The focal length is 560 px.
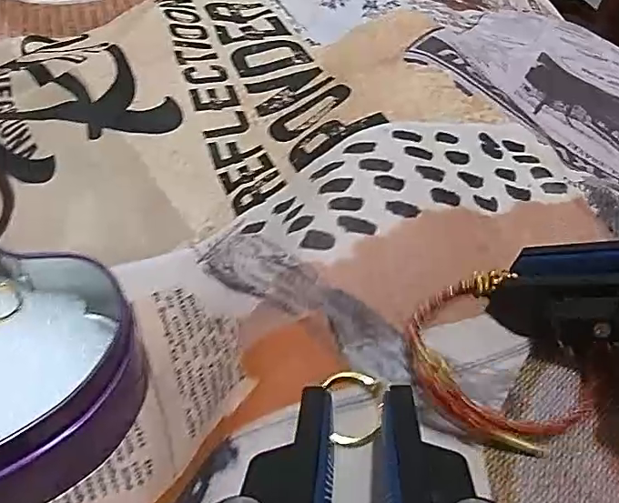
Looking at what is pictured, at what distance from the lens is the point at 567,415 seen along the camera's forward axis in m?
0.14

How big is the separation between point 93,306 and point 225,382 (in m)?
0.05

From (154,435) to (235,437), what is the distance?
4.4 centimetres

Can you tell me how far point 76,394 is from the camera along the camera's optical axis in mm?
132

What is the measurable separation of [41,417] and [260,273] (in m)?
0.08

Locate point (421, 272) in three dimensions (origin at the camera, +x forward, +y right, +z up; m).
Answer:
(0.166, 0.033, -0.006)

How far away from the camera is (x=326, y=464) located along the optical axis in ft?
0.31

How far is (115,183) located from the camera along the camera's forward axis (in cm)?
22.4

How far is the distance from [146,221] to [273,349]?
0.10 meters

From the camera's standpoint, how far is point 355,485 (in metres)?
0.12

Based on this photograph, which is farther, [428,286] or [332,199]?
[332,199]

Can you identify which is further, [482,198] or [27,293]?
[482,198]

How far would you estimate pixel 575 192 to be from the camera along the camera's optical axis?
20.5 cm

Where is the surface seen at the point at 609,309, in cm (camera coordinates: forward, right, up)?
(12.8, 7.6, -1.5)

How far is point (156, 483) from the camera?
14.6cm

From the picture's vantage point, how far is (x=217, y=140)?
0.826ft

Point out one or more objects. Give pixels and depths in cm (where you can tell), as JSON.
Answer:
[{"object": "gold ring", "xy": [356, 411]}, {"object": "printed collage cloth", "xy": [360, 152], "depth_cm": 20.0}, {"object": "red-and-gold cord bracelet", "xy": [445, 382]}, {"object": "purple heart-shaped tin", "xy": [15, 461], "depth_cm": 12.4}]

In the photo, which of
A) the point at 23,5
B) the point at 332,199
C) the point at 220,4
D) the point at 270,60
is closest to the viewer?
the point at 332,199
